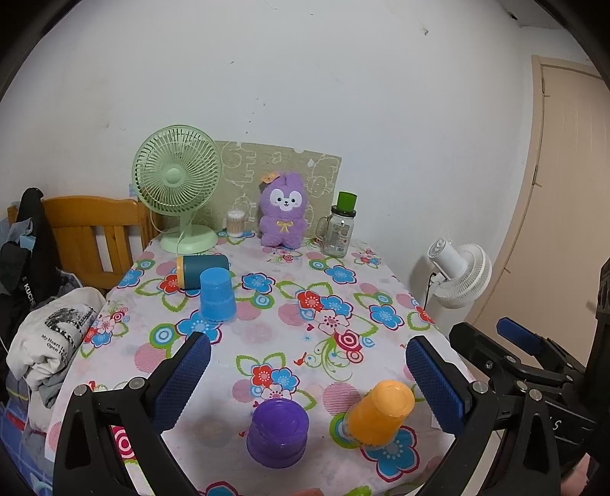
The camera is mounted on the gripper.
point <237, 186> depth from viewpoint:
67.1 cm.
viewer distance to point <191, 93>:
48.5 cm.
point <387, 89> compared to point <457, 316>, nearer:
Point <387, 89>.
